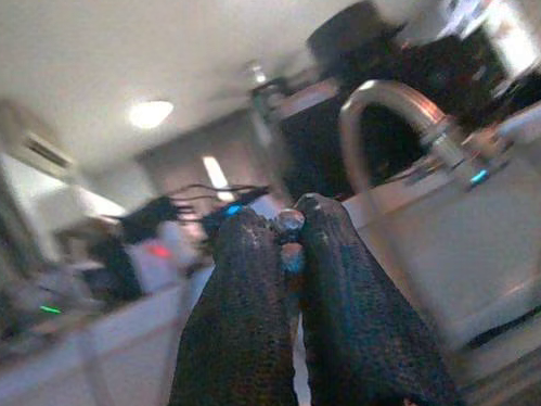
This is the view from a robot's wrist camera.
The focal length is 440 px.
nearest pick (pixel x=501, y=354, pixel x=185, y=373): pixel x=185, y=373
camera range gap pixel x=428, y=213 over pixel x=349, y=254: 46.3 centimetres
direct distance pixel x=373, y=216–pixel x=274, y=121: 25.2 centimetres
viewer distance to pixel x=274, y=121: 66.7 centimetres
